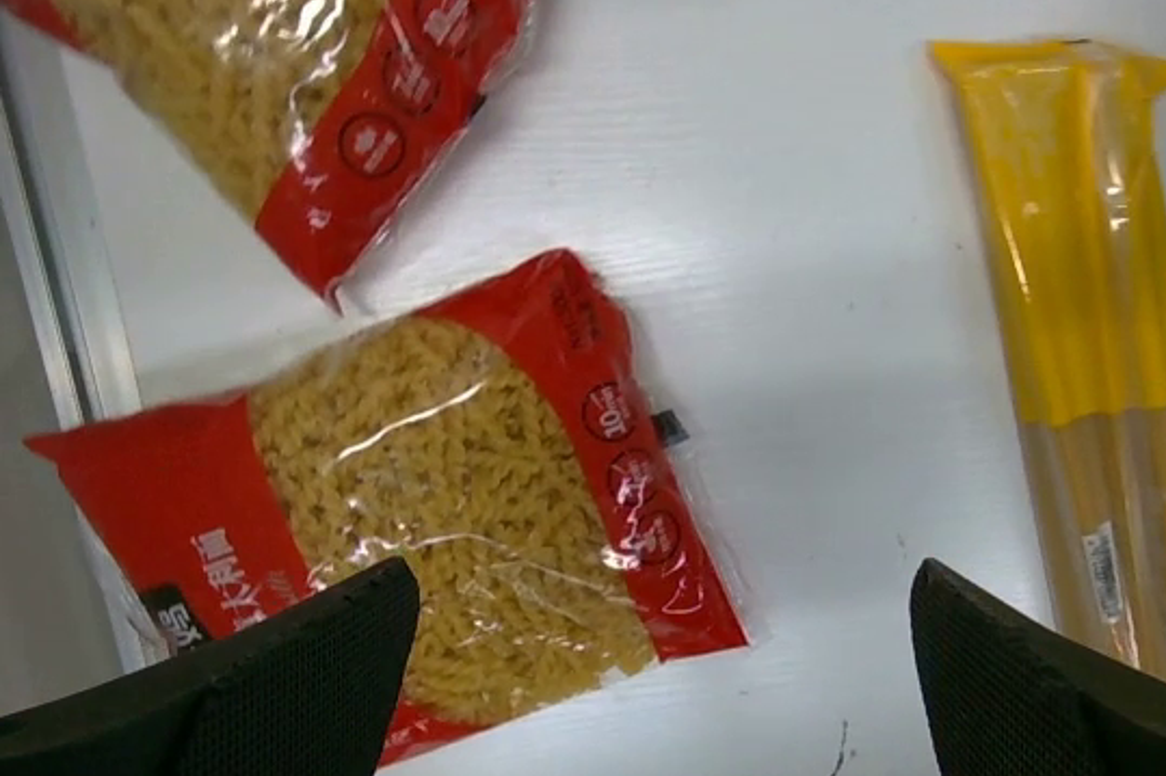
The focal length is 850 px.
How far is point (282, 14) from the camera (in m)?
0.272
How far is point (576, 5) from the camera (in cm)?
32.5
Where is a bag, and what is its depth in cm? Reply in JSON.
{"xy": [472, 439], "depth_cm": 30.8}
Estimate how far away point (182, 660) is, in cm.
9.8
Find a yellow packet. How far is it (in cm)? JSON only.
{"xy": [1054, 111], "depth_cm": 31.4}
